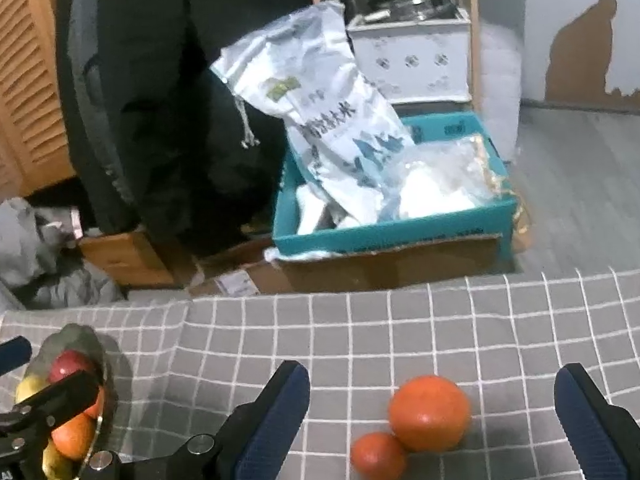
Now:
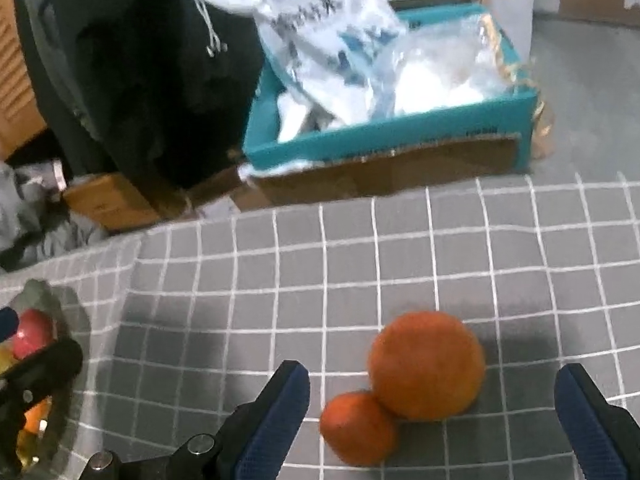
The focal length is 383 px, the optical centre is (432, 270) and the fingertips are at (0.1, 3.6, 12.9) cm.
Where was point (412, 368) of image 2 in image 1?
[421, 413]
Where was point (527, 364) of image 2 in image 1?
[503, 415]
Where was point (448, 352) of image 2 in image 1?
[446, 402]
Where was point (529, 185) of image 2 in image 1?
[505, 283]
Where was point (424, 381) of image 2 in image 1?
[429, 422]
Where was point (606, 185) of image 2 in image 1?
[566, 281]
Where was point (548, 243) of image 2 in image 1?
[519, 327]
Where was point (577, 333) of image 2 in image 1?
[540, 392]
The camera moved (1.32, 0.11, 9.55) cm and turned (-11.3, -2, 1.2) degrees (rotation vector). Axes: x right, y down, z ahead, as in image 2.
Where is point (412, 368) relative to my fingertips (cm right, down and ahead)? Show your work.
In image 1: (421, 413)
Lens distortion: too large to triangulate
Estimated depth: about 19.6 cm
Right of the camera: about -1.1 cm
Down from the camera: about 5.2 cm
Offset = (right, down, depth) - fingertips = (-1.1, 5.2, 19.6) - (0.1, 3.6, 12.9) = (-1.2, 1.6, 6.7) cm
Would the fingertips close on that exact spot? no
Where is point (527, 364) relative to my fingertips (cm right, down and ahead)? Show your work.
In image 1: (503, 415)
Lens distortion: too large to triangulate
Estimated depth: about 24.2 cm
Right of the camera: about 6.3 cm
Down from the camera: about 6.2 cm
Offset = (right, down, depth) - fingertips = (6.3, 6.2, 24.2) - (0.1, 3.6, 12.9) = (6.2, 2.6, 11.3) cm
Would the fingertips close on that exact spot? no
